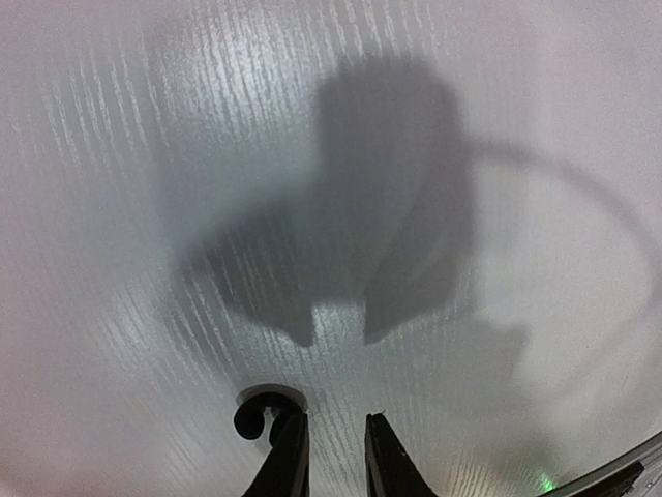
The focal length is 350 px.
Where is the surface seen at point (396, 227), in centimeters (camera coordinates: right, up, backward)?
(1.8, 0.6, -10.0)

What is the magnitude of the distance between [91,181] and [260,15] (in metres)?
0.068

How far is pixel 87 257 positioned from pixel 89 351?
1.67 inches

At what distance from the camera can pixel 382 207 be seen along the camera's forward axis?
0.097m

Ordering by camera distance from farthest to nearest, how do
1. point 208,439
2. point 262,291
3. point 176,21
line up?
point 208,439 → point 262,291 → point 176,21

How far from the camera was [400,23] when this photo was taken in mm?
78

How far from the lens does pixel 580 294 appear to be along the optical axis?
0.116 meters

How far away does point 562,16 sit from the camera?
76 millimetres

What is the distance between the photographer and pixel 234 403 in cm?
12.3

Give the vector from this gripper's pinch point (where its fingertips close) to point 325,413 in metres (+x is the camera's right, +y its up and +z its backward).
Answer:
(-0.004, -0.012, -0.034)

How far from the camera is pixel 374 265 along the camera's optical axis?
10.4 cm

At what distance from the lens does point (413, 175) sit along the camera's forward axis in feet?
0.309

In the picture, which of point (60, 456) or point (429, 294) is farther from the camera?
point (60, 456)

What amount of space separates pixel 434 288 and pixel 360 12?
0.274 ft

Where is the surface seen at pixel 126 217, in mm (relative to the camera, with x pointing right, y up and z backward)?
(-61, 9, -93)

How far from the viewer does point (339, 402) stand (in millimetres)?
125

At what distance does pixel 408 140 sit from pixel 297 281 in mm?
51

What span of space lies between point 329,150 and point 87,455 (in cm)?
20.0

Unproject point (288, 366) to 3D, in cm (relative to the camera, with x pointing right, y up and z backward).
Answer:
(-1.5, -4.1, -11.7)

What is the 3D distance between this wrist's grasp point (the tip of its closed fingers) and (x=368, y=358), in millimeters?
30

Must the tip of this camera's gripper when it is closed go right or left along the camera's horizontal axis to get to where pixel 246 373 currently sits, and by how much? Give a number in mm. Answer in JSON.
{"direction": "left", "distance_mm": 31}

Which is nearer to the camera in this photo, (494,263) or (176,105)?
(176,105)

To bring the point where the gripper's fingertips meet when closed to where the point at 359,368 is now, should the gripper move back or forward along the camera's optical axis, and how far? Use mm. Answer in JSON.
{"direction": "forward", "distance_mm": 26}

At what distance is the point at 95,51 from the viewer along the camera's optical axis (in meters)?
0.073

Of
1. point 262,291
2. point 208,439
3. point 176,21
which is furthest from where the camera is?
point 208,439

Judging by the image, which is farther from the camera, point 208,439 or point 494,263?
point 208,439

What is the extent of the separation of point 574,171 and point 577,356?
8.8 centimetres
